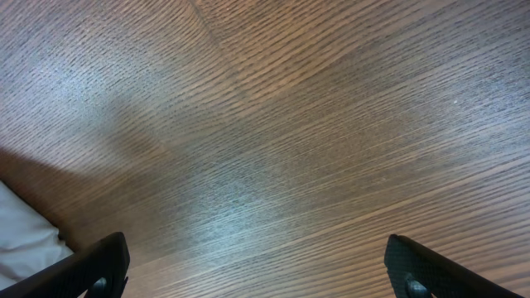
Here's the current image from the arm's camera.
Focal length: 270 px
(1) In the direction the fingers point, how far is the white garment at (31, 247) ahead of the jaws? A rough figure will do. Say it as you would aloud.
Solution: eleven centimetres
(2) Relative to the hand, does the white garment fall on the left or right?
Solution: left
(3) How far above or below the gripper's pointing line does the white garment sit in the in-hand camera? A rough figure will do. Say it as you would aloud.
Solution: eleven centimetres down
